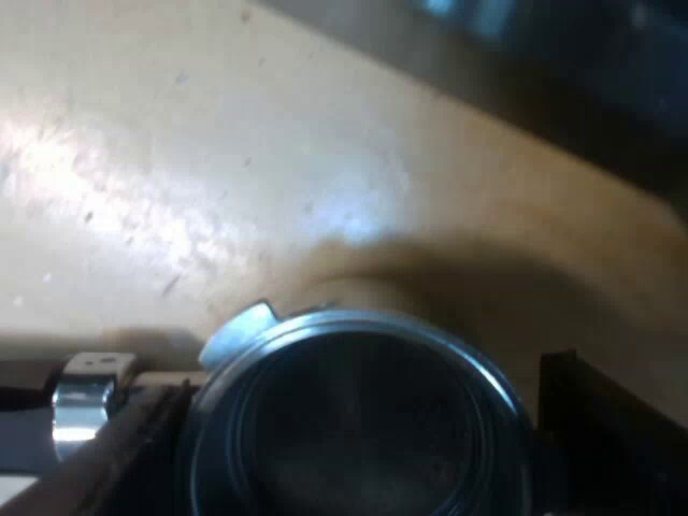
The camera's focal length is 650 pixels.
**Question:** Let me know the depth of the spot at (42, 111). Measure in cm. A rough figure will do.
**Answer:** Roughly 14 centimeters from the viewpoint.

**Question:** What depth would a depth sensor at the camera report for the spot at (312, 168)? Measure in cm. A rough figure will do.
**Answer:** It's roughly 13 centimeters from the lens.

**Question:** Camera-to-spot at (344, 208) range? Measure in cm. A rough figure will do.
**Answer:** Estimated at 13 centimeters.

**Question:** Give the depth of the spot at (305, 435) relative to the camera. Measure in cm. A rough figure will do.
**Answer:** 13 centimeters or so.

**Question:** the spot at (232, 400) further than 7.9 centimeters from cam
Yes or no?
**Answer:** Yes

